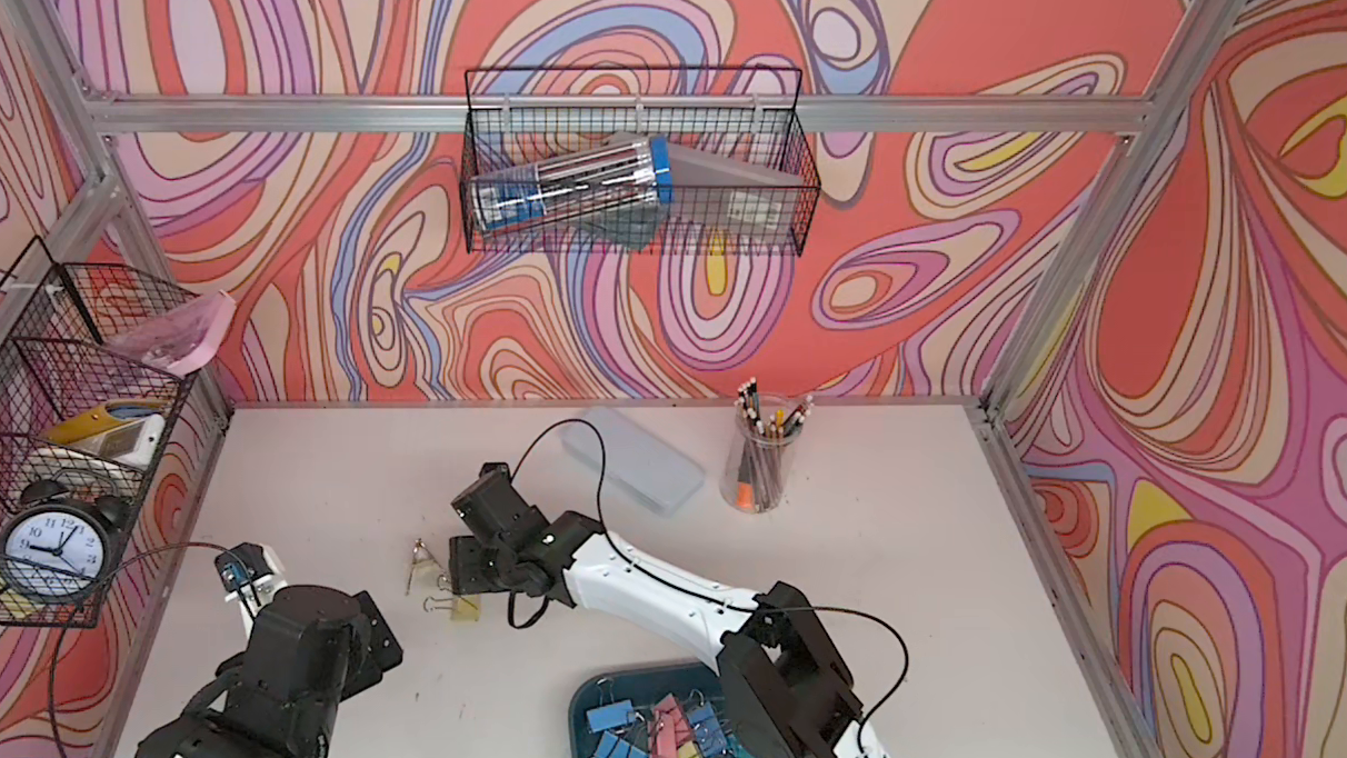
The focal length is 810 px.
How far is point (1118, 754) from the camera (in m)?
0.904
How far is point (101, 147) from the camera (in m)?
0.914
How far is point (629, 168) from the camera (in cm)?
80.7
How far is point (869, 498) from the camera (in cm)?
112.0
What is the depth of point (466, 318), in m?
1.156
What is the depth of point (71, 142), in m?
0.905
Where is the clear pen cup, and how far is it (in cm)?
(760, 447), 101.5 cm
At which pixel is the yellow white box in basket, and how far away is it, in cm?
(128, 429), 75.9 cm
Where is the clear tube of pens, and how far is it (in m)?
(639, 169), 0.798 m
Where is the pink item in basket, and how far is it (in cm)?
(180, 336), 78.9 cm
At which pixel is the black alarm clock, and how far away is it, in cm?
(55, 547), 68.7 cm
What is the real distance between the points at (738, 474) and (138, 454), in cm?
71.2
